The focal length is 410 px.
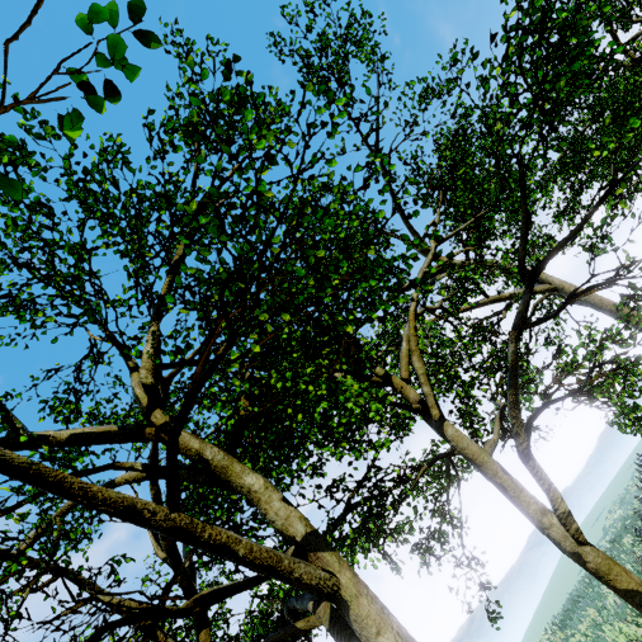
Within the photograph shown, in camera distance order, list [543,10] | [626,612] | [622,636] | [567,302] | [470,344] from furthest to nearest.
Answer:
[626,612], [622,636], [470,344], [567,302], [543,10]

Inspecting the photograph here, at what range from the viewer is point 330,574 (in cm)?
559

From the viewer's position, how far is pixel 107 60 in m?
2.51

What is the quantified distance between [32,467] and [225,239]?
3.26 m

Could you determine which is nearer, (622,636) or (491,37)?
(491,37)

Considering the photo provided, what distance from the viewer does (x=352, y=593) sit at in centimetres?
539

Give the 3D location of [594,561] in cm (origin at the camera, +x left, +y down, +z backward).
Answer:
(-510, 448, -716)

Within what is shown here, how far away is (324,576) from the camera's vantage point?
5.52 metres

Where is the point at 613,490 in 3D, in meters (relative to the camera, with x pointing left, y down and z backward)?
(-53.82, 31.14, -70.45)

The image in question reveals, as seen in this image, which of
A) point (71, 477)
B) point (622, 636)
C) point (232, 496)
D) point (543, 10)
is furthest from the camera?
point (622, 636)

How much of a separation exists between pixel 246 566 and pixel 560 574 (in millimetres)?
82818

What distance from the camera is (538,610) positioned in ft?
200

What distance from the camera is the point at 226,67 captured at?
4632mm

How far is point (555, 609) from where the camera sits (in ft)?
153

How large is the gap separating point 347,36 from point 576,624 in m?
43.1

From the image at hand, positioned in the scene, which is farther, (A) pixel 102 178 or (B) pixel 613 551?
(B) pixel 613 551

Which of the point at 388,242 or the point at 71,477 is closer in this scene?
the point at 71,477

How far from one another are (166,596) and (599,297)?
24.8 m

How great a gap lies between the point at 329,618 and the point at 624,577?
543 cm

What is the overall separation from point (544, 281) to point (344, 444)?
20.3m

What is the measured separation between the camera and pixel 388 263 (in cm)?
612

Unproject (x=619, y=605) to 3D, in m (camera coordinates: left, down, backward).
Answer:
(-15.80, 15.03, -20.15)

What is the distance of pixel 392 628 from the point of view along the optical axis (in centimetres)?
496
